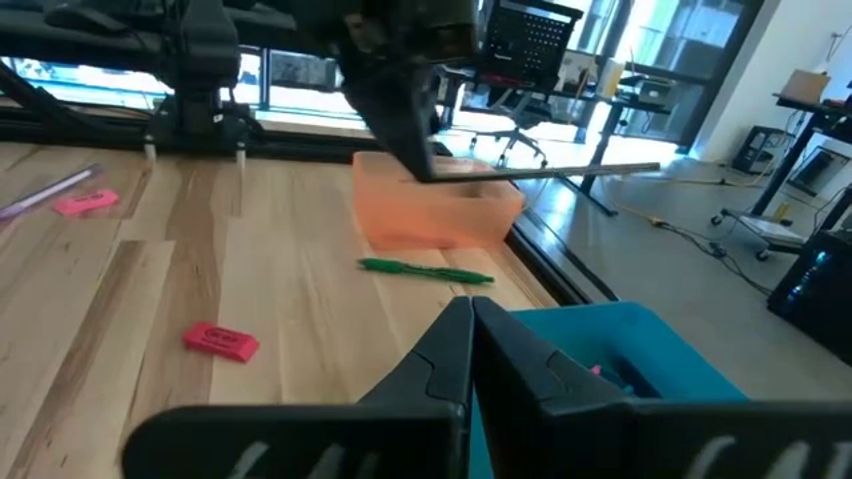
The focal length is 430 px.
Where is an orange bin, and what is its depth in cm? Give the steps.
Location: (416, 217)
Edge pixels: (354, 200), (522, 200)
Apparent size = 522 - 354 = 168 px
Actual size ≈ 19.1 cm
Distance from the camera = focal length * actual size / apparent size = 430 * 19.1 / 168 = 48.9 cm
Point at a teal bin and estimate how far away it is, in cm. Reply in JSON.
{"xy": [610, 334], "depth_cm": 35.6}
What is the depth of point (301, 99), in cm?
352.3
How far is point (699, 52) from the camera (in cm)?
420.6
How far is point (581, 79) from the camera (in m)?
2.66
